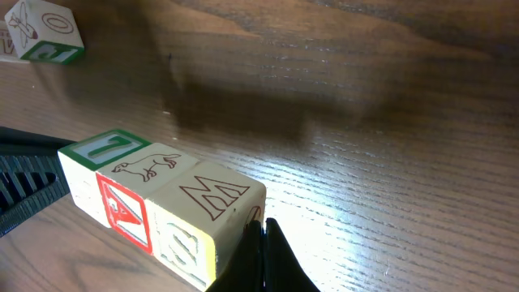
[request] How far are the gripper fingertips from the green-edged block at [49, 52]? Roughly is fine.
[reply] About 20 cm.
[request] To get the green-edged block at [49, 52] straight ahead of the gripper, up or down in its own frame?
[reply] Up.
